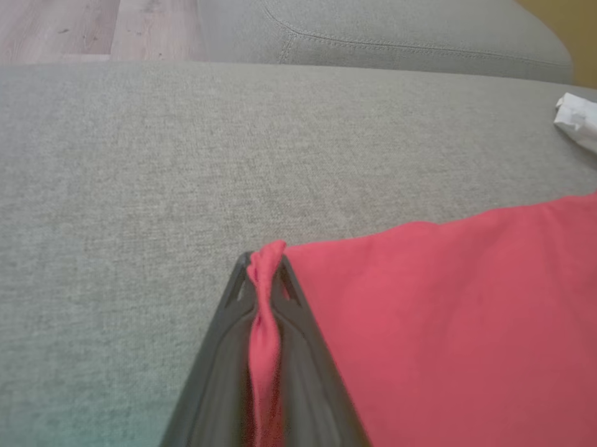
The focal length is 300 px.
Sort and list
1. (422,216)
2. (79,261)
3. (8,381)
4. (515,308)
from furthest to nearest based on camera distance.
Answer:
(422,216) → (515,308) → (79,261) → (8,381)

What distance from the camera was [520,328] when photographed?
114 mm

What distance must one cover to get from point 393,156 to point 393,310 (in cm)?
8.7

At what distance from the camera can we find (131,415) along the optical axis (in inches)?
2.86

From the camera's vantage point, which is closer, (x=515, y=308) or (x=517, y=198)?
(x=515, y=308)

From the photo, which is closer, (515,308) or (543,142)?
(515,308)

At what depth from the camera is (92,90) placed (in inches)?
6.10

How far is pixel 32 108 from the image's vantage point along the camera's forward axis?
0.447 feet

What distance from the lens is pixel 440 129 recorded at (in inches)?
7.61

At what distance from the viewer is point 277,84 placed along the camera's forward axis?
196 millimetres

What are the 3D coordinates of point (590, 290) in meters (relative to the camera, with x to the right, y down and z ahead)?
(0.117, 0.027, 0.130)

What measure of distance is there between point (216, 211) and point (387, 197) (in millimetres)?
76

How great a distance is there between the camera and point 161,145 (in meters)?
0.134

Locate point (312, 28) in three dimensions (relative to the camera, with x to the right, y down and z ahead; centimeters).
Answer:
(1.6, -23.1, 37.1)

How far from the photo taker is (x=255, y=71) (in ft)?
0.673

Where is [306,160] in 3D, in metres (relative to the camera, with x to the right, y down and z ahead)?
(0.004, -0.030, 0.148)

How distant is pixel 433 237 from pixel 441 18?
1.429ft

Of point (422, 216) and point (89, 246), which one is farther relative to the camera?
point (422, 216)

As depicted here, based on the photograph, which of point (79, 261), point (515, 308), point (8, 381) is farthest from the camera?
point (515, 308)

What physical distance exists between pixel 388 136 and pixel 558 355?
12.2 centimetres

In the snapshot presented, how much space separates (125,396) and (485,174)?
187mm

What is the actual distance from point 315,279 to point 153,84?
150 millimetres

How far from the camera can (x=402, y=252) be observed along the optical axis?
0.123 m
